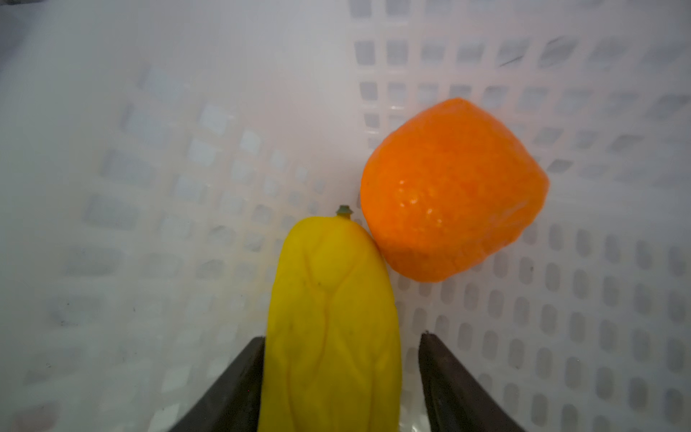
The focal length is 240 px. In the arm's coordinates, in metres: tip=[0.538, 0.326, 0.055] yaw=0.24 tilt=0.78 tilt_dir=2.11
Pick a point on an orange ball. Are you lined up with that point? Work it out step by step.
Orange ball: at (454, 186)
Spot straight below the gripper: (338, 347)
Offset right in the image ≈ 0.042 m
Offset up in the image ≈ 0.046 m
Image right, in the arm's axes = (cos(yaw), sin(yaw)) = (cos(0.24), sin(0.24)) = (0.971, 0.238)
Image up, in the arm's axes = (-sin(yaw), cos(yaw)) = (-0.238, 0.971)
Move = offset right × image right + offset up × image up = 0.042 × (0.971, 0.238) + 0.046 × (-0.238, 0.971) = (0.030, 0.055) m
Goal = tip + move = (0.538, 0.326) + (0.030, 0.055) = (0.568, 0.381) m
Distance to move = √(0.030² + 0.055²) = 0.063 m
Lined up (within 0.02 m)? 0.063 ≥ 0.02, so no
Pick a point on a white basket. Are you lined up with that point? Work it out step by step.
White basket: at (195, 123)
Spot straight below the gripper: (338, 347)
Offset right in the image ≈ -0.024 m
Offset up in the image ≈ 0.061 m
Image right, in the arm's axes = (cos(yaw), sin(yaw)) = (cos(0.24), sin(0.24)) = (0.971, 0.238)
Image up, in the arm's axes = (-sin(yaw), cos(yaw)) = (-0.238, 0.971)
Move = offset right × image right + offset up × image up = -0.024 × (0.971, 0.238) + 0.061 × (-0.238, 0.971) = (-0.038, 0.054) m
Goal = tip + move = (0.538, 0.326) + (-0.038, 0.054) = (0.500, 0.380) m
Distance to move = √((-0.038)² + 0.054²) = 0.066 m
Lined up (within 0.02 m)? 0.066 ≥ 0.02, so no
